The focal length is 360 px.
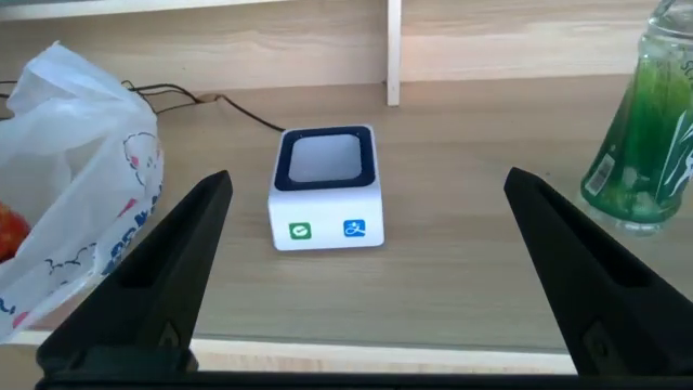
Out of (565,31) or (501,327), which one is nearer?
(501,327)

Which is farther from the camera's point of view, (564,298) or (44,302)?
(44,302)

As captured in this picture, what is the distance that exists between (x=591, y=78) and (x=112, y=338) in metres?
0.709

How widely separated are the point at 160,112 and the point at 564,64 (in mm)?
686

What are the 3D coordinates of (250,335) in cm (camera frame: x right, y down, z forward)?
(-6.7, 10.1, 25.5)

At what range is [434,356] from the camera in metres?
0.235

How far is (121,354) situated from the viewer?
0.061m

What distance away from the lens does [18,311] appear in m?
0.244

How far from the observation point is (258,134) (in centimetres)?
51.5

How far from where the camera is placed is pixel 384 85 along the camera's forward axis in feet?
2.034

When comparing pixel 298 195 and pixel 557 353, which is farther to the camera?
pixel 298 195

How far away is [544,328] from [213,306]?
0.241 metres

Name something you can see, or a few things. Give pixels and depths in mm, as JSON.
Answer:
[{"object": "white barcode scanner", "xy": [327, 190], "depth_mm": 287}, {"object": "white plastic shopping bag", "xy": [76, 217], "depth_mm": 293}]

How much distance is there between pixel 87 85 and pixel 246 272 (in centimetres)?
29.0

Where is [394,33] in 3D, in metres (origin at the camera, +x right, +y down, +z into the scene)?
(0.070, -0.224, 0.484)

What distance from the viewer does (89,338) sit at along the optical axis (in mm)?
63

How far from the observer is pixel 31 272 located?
0.254m

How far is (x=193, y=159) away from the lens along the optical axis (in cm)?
47.0
